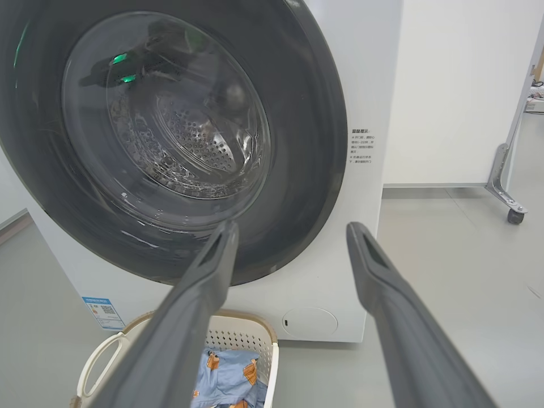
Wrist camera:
### Which is the closer of the two, the surface at (532, 110) or the surface at (114, 16)?
[A] the surface at (114, 16) [B] the surface at (532, 110)
A

### In this picture, how far from the camera is the surface at (534, 174)?
[A] 114.9cm [B] 203.7cm [C] 64.8cm
A

### Along the optical axis, what's the offset from the surface at (39, 108) to the surface at (462, 188)?
[A] 76.4cm [B] 14.8cm [C] 44.2cm [D] 25.6cm
A

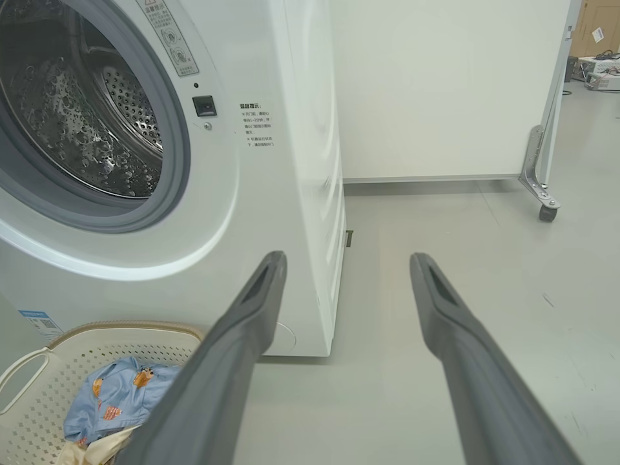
### Which is the closer of the two, the surface at (407, 220) or the surface at (77, 417)?
[A] the surface at (407, 220) [B] the surface at (77, 417)
B

### In this picture, how far from the camera is the surface at (606, 221)?
[A] 172.4cm [B] 79.2cm [C] 817.3cm [D] 375.4cm
B

